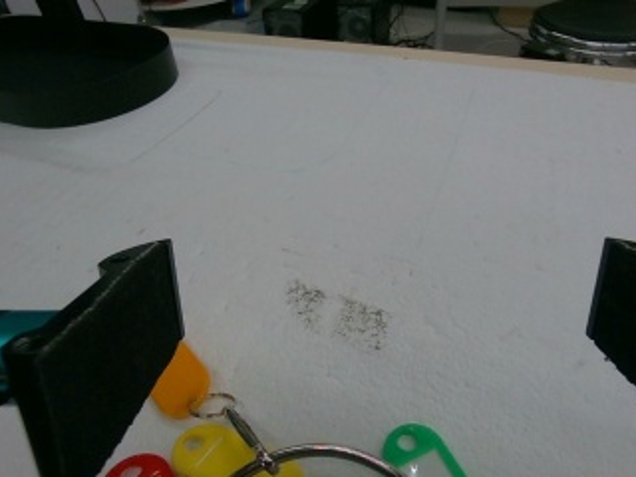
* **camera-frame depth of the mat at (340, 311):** 194 mm.
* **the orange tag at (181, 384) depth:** 166 mm.
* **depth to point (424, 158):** 279 mm.
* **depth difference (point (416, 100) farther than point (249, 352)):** 155 mm.
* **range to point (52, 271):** 227 mm.
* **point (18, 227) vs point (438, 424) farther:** Point (18, 227).
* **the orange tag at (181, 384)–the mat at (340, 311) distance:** 72 mm.
